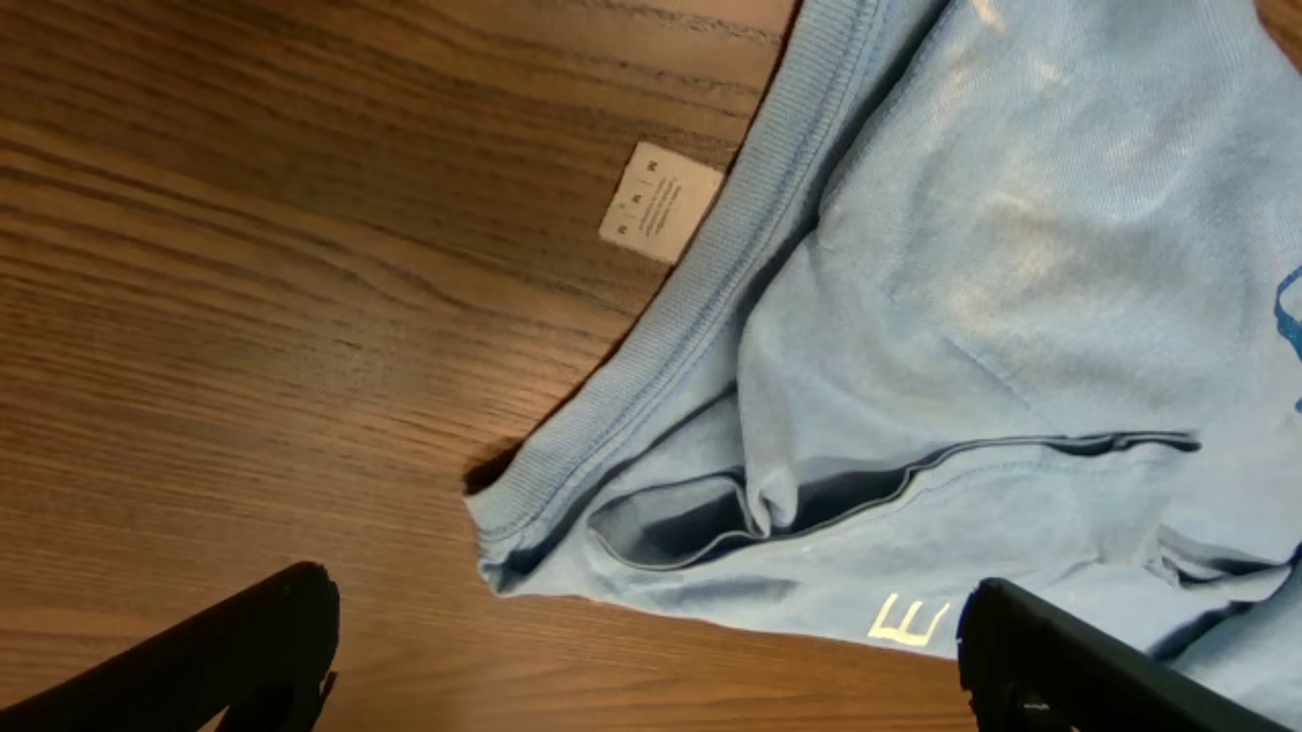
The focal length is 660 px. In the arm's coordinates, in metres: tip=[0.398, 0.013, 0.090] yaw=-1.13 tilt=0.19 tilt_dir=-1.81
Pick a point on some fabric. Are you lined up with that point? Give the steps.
Fabric: pixel (947, 387)
Spot straight below the gripper: (597, 297)
Offset right in the image ≈ 0.102 m
Offset up in the image ≈ -0.030 m
Image right, in the arm's axes = (cos(yaw), sin(yaw)) = (cos(-1.13), sin(-1.13)) = (0.427, -0.904)
Image up, in the arm's axes = (-sin(yaw), cos(yaw)) = (0.904, 0.427)
Move = offset right × image right + offset up × image up = 0.102 × (0.427, -0.904) + (-0.030) × (0.904, 0.427) = (0.016, -0.105) m
Goal = tip + move = (0.398, 0.013) + (0.016, -0.105) = (0.414, -0.092) m
Distance to move = √(0.016² + (-0.105)²) = 0.106 m
Lined up (within 0.02 m)? 0.106 ≥ 0.02, so no
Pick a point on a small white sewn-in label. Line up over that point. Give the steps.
Small white sewn-in label: pixel (666, 192)
Spot straight below the gripper: (597, 297)
Offset right in the image ≈ 0.019 m
Offset up in the image ≈ 0.028 m
Image right, in the arm's axes = (cos(yaw), sin(yaw)) = (cos(-1.13), sin(-1.13)) = (0.427, -0.904)
Image up, in the arm's axes = (-sin(yaw), cos(yaw)) = (0.904, 0.427)
Move = offset right × image right + offset up × image up = 0.019 × (0.427, -0.904) + 0.028 × (0.904, 0.427) = (0.033, -0.005) m
Goal = tip + move = (0.398, 0.013) + (0.033, -0.005) = (0.431, 0.008) m
Distance to move = √(0.033² + (-0.005)²) = 0.033 m
Lined up already (within 0.02 m)? 0.033 ≥ 0.02, so no
